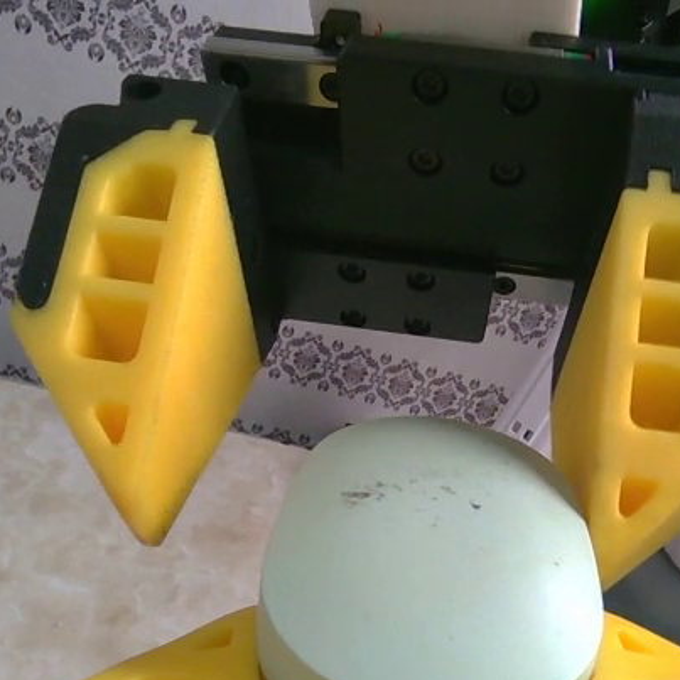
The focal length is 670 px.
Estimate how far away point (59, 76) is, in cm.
59.0
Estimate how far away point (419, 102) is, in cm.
12.1
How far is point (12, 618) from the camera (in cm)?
44.1
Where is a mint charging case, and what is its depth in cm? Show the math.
Location: (427, 572)
Edge pixels: (257, 613), (603, 613)
Size in pixels = 603 - 257 = 346 px
Actual size: about 3.8 cm
Distance from the camera = focal length * actual size / size in pixels = 670 * 3.8 / 346 = 7.4 cm
